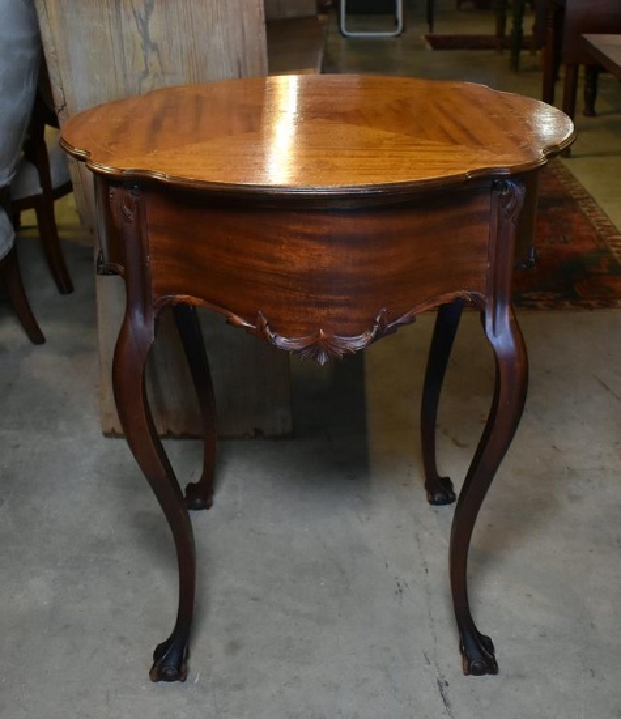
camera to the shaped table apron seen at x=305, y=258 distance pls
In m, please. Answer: Depth: 1.78 m.
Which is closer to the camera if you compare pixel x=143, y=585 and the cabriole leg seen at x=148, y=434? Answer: The cabriole leg seen at x=148, y=434, it seems.
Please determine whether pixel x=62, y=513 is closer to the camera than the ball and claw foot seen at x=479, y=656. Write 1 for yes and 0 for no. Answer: 0
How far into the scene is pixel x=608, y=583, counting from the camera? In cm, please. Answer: The depth is 227 cm.
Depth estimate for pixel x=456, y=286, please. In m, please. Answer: The depth is 1.86 m.
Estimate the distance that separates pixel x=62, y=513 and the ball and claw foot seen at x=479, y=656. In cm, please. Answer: Around 80 cm.
